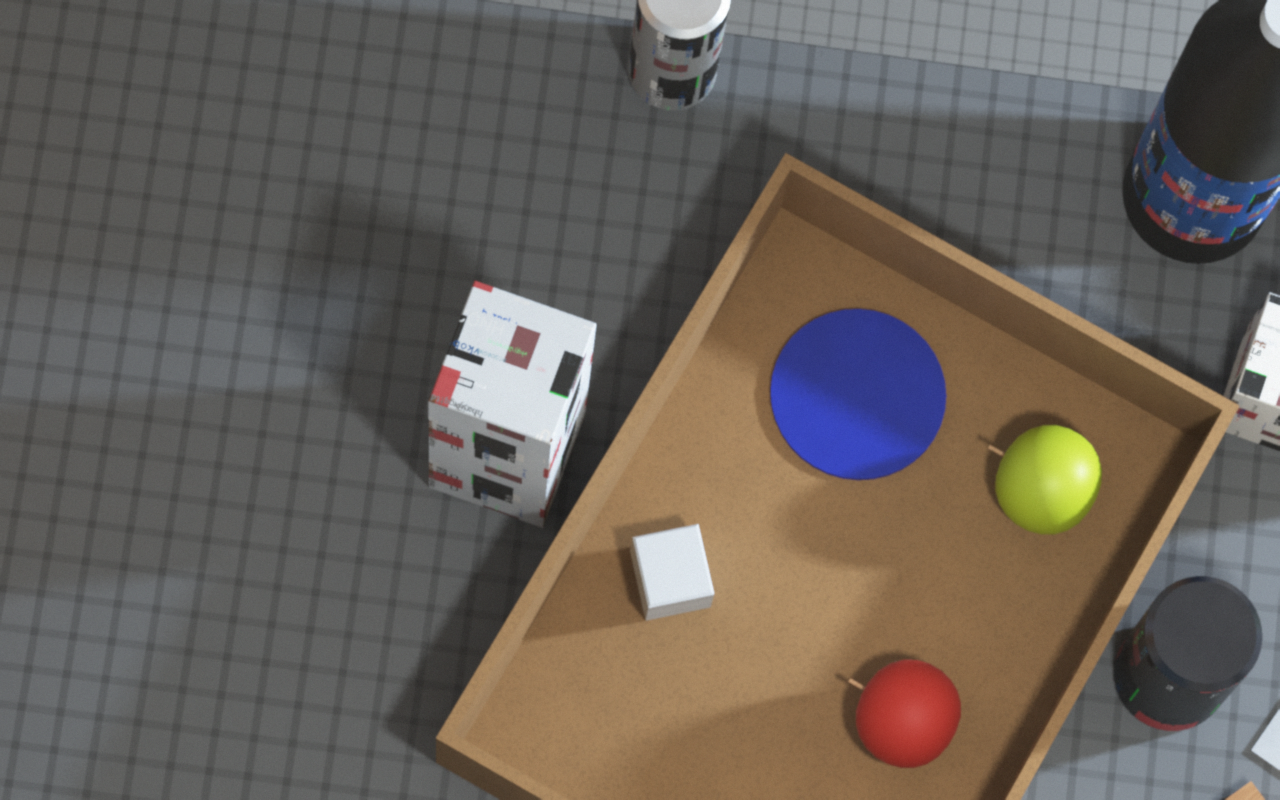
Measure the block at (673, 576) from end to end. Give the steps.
Real size ≈ 4.8 cm
Endpoints: (663, 531), (681, 612)
Apparent size = √((681 − 663)² + (612 − 531)²) = 83 px
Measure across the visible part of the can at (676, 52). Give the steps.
Real size ≈ 5.1 cm
Endpoints: (631, 47), (718, 57)
Apparent size = √((718 − 631)² + (57 − 47)²) = 88 px
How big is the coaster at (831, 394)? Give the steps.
Real size ≈ 10.3 cm
Endpoints: (770, 394), (945, 394)
Apparent size = 945 − 770 = 175 px
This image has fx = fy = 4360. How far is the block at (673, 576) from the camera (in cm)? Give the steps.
Depth = focal length × real size / apparent size = 4360 × 4.8 / 83 = 252.1 cm
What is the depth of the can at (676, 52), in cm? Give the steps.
Depth = focal length × real size / apparent size = 4360 × 5.1 / 88 = 252.7 cm
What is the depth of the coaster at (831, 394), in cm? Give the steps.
Depth = focal length × real size / apparent size = 4360 × 10.3 / 175 = 256.6 cm
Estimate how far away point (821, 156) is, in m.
2.61
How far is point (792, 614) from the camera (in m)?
2.53
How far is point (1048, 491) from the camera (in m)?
2.50
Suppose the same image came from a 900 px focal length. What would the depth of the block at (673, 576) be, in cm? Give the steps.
Depth = focal length × real size / apparent size = 900 × 4.8 / 83 = 52.0 cm
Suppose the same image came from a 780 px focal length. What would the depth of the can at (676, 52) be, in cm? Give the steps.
Depth = focal length × real size / apparent size = 780 × 5.1 / 88 = 45.2 cm
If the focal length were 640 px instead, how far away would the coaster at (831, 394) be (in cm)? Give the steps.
Depth = focal length × real size / apparent size = 640 × 10.3 / 175 = 37.7 cm
